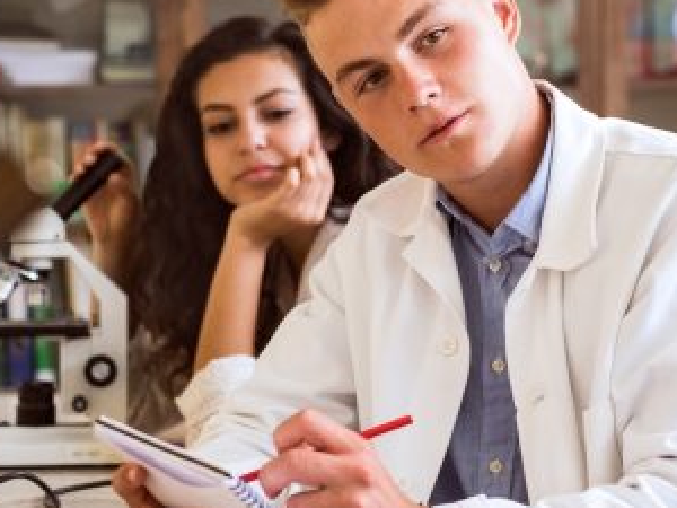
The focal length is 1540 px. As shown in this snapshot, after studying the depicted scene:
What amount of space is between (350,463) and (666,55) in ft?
9.91

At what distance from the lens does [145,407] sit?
2.62 m

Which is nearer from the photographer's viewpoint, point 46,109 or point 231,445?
point 231,445

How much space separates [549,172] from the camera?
5.45ft

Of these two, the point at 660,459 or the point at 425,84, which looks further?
the point at 425,84

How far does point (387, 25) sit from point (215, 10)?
7.54 feet

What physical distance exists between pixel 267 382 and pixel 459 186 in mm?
328

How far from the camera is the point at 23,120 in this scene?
3.93 metres

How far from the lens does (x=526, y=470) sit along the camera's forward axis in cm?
156

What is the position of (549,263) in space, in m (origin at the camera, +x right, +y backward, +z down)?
(0.21, -1.56, 0.01)

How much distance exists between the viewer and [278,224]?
2471mm

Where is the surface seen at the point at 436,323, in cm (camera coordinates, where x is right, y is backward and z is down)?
(11, -170, 8)

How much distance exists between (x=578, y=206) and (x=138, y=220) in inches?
60.6

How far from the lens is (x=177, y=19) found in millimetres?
3882

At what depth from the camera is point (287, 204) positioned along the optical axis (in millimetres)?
2465

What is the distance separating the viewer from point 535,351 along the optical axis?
156cm

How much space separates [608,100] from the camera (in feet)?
13.3

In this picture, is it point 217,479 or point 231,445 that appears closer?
point 217,479

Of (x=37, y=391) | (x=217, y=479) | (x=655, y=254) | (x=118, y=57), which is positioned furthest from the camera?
(x=118, y=57)

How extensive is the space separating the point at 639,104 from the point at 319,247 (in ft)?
6.56

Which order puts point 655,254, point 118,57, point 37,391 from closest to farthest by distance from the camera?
point 655,254
point 37,391
point 118,57

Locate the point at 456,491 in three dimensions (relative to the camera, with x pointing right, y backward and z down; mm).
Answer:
(130, -1685, 259)

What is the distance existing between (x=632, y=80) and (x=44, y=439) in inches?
95.2
